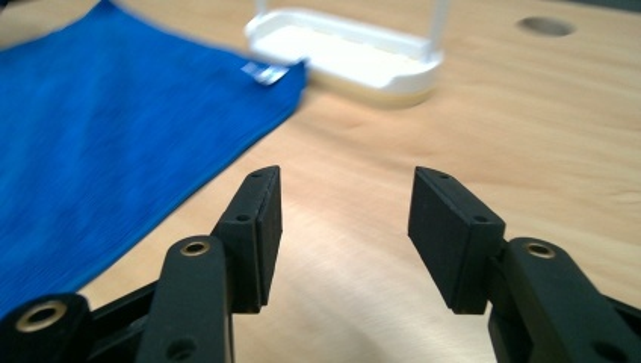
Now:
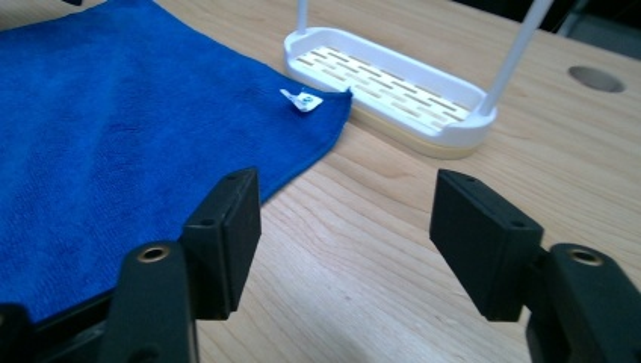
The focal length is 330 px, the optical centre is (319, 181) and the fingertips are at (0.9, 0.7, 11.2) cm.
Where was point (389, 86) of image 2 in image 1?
[347, 51]
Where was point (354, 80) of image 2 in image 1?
[314, 51]
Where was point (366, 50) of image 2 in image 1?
[325, 24]
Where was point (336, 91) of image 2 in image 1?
[295, 62]
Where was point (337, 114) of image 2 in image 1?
[297, 82]
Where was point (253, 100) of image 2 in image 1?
[220, 81]
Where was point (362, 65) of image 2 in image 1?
[323, 36]
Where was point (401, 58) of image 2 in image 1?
[356, 25]
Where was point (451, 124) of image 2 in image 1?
[399, 74]
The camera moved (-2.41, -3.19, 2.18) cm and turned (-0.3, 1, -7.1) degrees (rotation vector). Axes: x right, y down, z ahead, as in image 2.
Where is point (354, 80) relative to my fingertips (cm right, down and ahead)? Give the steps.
Match in image 1: (314, 51)
Lens distortion: small
With the camera's turn undone = (314, 51) rotated by (0.3, -1, 7.1) degrees = (324, 49)
Shift in y = 49 - 80 = -31 px
Pixels from centre = 49 - 181 = -132 px
Depth = (focal length * move down - pixels from centre * move ahead) / shift = (330 * (-3.19) - (-132) * 2.18) / (-31) = (-1052.7 - (-287.76)) / (-31) = -764.94 / (-31) = 24.7 cm
Right of the camera = (x - centre x) * depth / focal length = (354 - 319) * 24.7 / 330 = 2.6 cm
Down from the camera = (y - centre y) * depth / focal length = (80 - 181) * 24.7 / 330 = -7.6 cm
From the fingertips = (right, down, depth) - fingertips = (2.6, -7.6, 24.7) - (0.9, 0.7, 11.2) = (1.7, -8.3, 13.5) cm
Between the fingers? no
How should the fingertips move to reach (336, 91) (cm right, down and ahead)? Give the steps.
Match in image 1: (295, 62)
Lens distortion: small
With the camera's turn undone = (295, 62) rotated by (0.3, -1, 7.1) degrees = (304, 58)
Shift in y = 58 - 91 = -33 px
Pixels from centre = 58 - 181 = -123 px
Depth = (focal length * move down - pixels from centre * move ahead) / shift = (330 * (-3.19) - (-123) * 2.18) / (-33) = (-1052.7 - (-268.14)) / (-33) = -784.56 / (-33) = 23.8 cm
Right of the camera = (x - centre x) * depth / focal length = (336 - 319) * 23.8 / 330 = 1.2 cm
Down from the camera = (y - centre y) * depth / focal length = (91 - 181) * 23.8 / 330 = -6.5 cm
From the fingertips = (right, down, depth) - fingertips = (1.2, -6.5, 23.8) - (0.9, 0.7, 11.2) = (0.3, -7.2, 12.6) cm
Between the fingers? no
